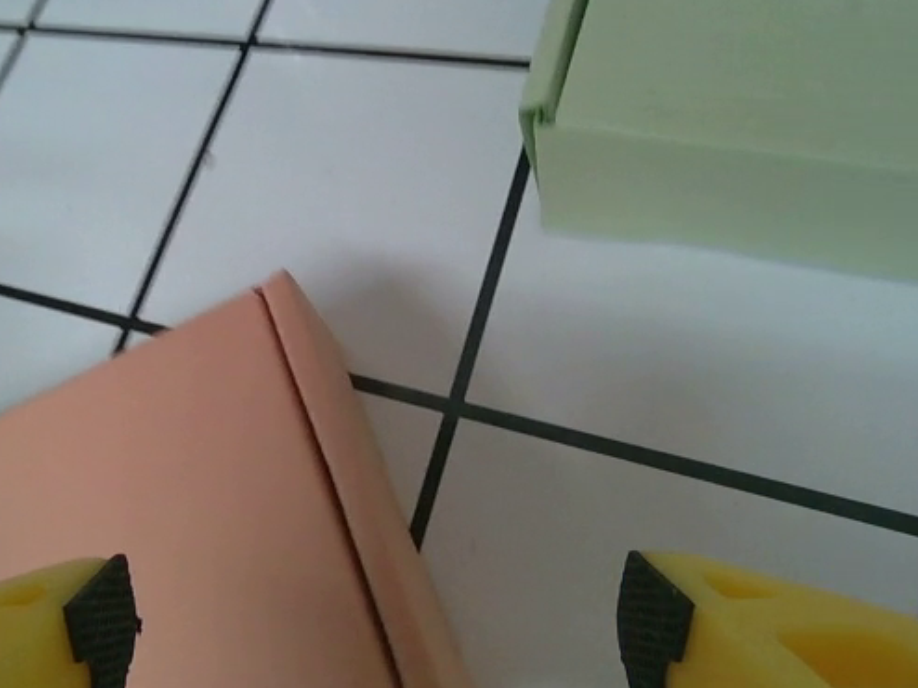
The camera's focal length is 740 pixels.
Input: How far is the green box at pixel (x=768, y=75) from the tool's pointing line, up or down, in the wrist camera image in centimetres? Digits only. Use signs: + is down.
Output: -5.3
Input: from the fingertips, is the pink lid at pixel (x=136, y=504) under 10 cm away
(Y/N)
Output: Y
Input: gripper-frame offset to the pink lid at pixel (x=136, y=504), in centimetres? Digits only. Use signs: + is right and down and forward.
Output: [-4.8, 2.8, 5.0]
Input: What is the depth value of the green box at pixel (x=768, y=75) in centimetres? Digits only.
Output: 14.1
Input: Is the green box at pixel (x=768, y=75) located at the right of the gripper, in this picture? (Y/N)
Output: Y
